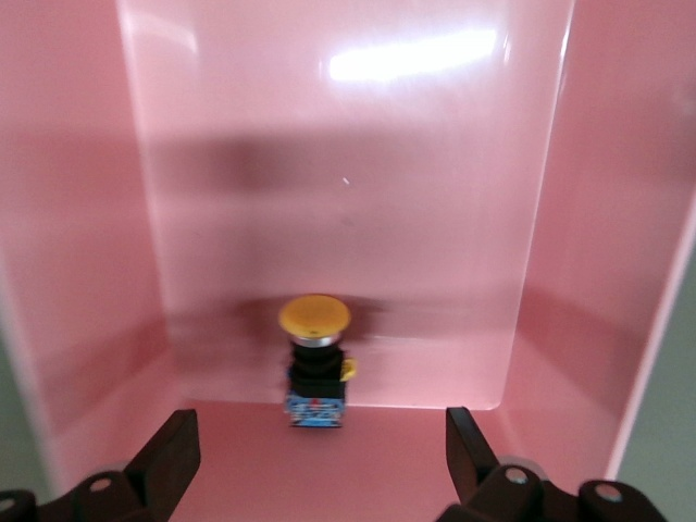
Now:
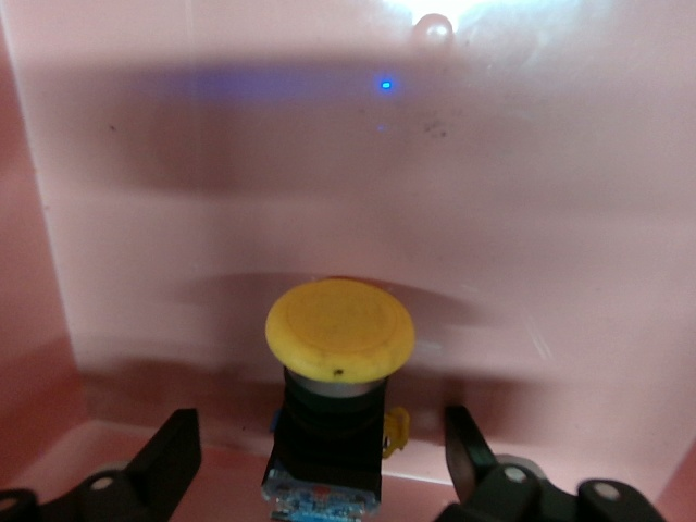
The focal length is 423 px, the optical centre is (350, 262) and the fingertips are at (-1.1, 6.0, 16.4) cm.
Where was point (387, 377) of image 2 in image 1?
[338, 334]
